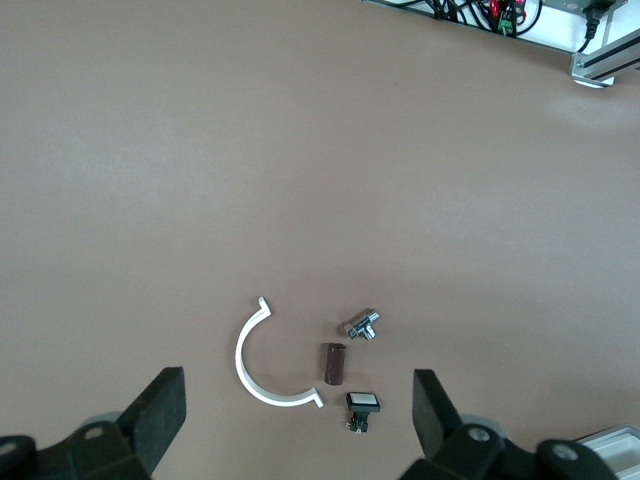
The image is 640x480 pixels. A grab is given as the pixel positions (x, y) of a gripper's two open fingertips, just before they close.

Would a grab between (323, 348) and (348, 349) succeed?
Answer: Yes

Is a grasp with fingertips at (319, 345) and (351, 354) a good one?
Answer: Yes

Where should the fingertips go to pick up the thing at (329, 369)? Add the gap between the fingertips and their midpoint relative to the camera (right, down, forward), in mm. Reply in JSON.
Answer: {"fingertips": [[319, 360], [348, 363]], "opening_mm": 48, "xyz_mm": [18, 193, 635]}

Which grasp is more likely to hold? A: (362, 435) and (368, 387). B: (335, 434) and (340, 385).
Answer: A

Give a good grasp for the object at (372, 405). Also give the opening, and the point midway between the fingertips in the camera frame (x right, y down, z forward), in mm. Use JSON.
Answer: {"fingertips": [[336, 411], [388, 405]], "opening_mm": 88, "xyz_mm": [66, 274, 645]}

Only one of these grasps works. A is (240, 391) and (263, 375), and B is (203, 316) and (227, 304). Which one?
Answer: A

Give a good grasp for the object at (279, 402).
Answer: [[237, 381], [255, 371]]

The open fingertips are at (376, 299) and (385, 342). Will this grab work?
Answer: No

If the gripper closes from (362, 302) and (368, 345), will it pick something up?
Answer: Yes

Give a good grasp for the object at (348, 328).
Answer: [[355, 311], [371, 341]]

